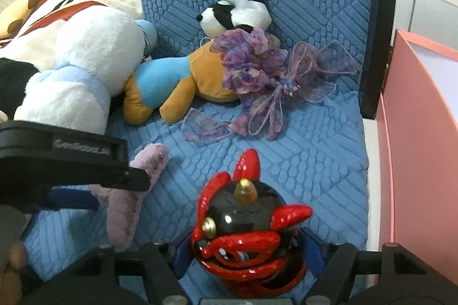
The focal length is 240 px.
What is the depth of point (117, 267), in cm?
7.9
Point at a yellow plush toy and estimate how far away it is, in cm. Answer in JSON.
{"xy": [167, 84], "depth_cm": 26.2}
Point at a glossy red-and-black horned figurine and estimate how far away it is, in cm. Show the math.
Location: (244, 233)
Endpoints: (211, 273), (284, 202)
Apparent span = sqrt((284 - 211)**2 + (273 - 202)**2) = 102 px
Real span ~ 5.1 cm
Depth = focal length * real span / apparent span = 240 * 5.1 / 102 = 12.0 cm
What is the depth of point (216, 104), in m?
0.295
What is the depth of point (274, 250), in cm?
11.3
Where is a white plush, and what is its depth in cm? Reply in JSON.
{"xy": [99, 46], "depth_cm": 20.5}
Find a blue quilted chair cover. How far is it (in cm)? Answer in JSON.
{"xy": [317, 162], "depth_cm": 24.0}
